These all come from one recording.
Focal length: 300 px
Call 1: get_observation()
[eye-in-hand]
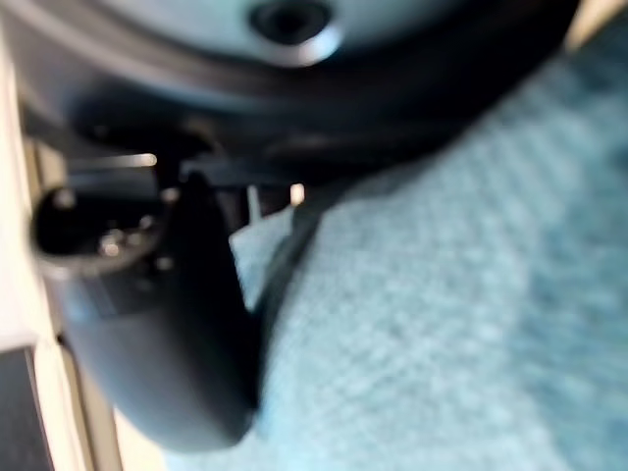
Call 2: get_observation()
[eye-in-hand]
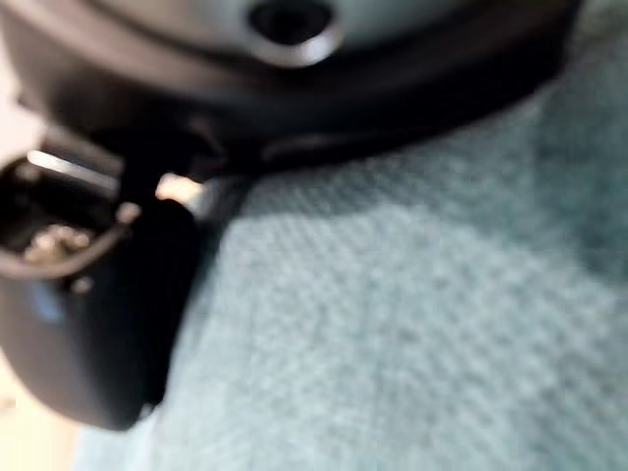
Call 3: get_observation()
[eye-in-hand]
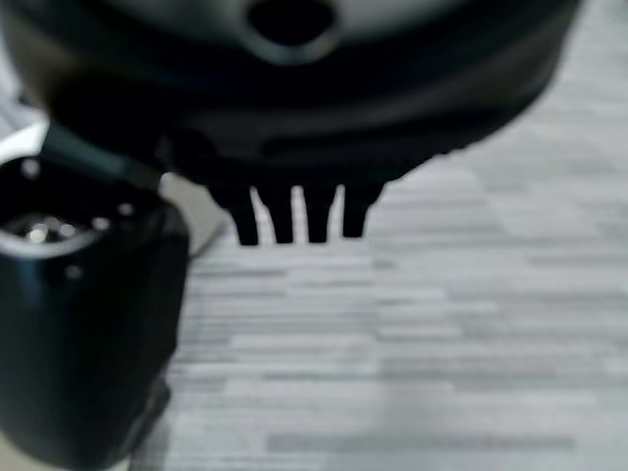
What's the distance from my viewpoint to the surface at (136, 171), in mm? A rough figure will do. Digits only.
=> 68
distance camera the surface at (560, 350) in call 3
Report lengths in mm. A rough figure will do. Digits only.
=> 602
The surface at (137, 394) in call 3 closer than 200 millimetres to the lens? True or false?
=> True.
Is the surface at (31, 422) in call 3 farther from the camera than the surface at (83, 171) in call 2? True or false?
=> True.
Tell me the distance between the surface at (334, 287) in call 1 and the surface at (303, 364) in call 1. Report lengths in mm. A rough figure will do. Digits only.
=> 22
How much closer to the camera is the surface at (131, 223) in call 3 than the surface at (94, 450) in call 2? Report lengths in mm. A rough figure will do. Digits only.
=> 63
